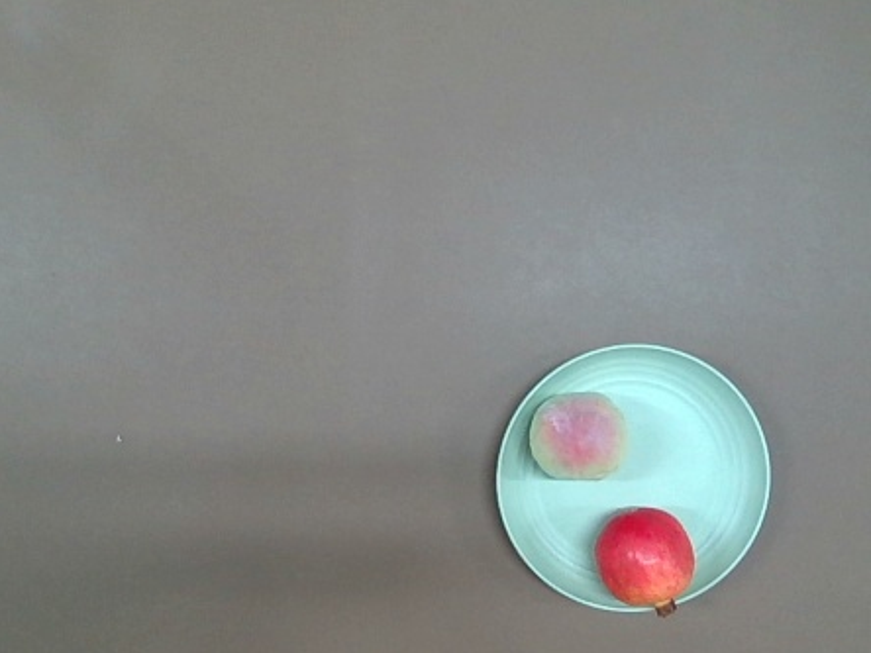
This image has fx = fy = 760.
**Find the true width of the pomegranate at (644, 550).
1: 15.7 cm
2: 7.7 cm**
2

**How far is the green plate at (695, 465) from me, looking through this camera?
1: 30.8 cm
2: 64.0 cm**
2

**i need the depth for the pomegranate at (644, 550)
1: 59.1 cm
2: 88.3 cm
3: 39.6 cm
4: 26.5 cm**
1

